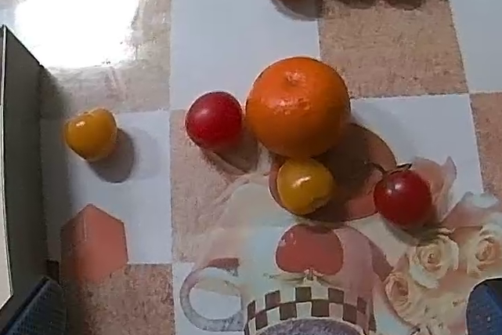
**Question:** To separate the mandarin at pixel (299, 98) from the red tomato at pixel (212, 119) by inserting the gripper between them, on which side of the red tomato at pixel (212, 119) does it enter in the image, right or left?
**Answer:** right

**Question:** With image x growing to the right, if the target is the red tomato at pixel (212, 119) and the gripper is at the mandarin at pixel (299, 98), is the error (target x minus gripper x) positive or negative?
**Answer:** negative

